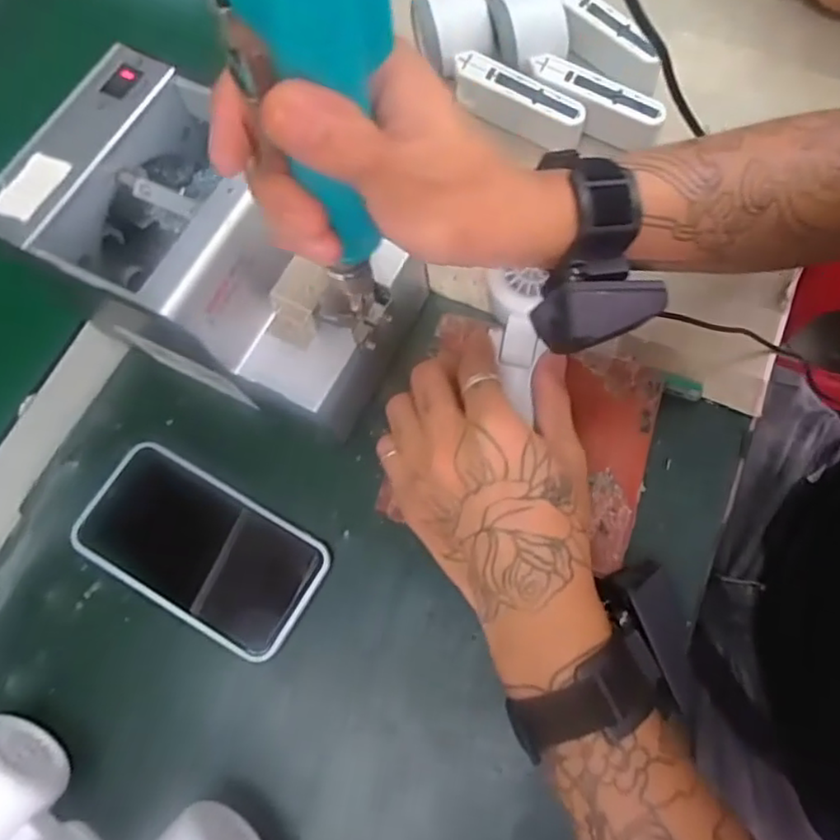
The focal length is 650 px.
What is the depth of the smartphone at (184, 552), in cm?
39.2
